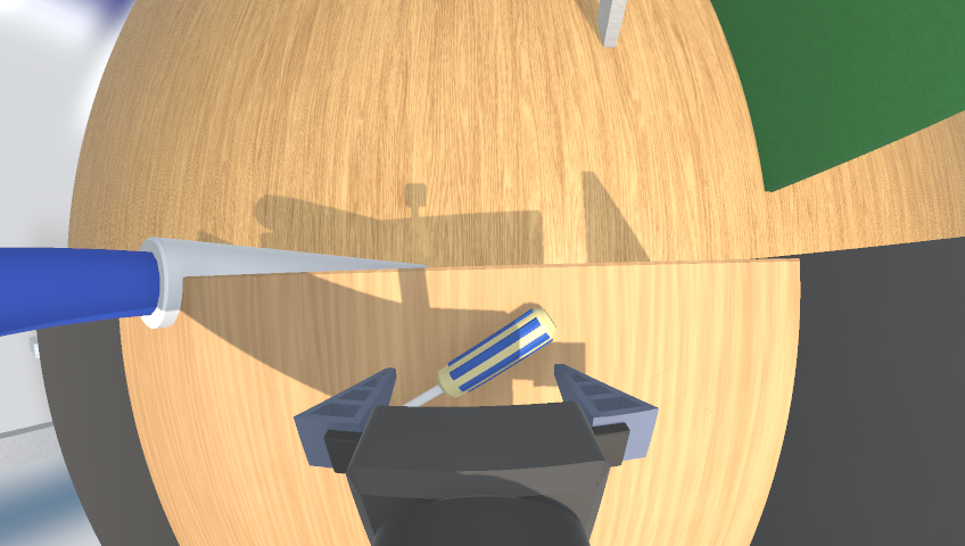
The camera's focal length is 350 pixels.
**Question:** How far does the screwdriver sit to either side of the jaws (centimetres)?
**Answer:** 0.9 centimeters to the right.

**Question:** Please state the horizontal and vertical adjustment that aligns the gripper's axis with the spot at x=324, y=514. Measure in centimetres.
**Answer:** 12.0 centimeters to the left, 14.6 centimeters down.

**Question:** Is the fingertip distance to the spot at x=298, y=472 shorter than 30 centimeters? True or false?
**Answer:** True.

**Question:** To center the spot at x=575, y=338 on the gripper's axis, what sideways and vertical motion is required (centimetres)?
**Answer:** 5.4 centimeters to the right, 1.2 centimeters up.

**Question:** Along the approach direction, how far is the spot at x=324, y=514 past the fingertips (centimetres)?
**Answer:** Approx. 1.3 centimeters.

**Question:** Along the direction of approach, how far does the spot at x=575, y=338 lie ahead of the tips (centimetres)?
**Answer:** Approx. 1.1 centimeters.

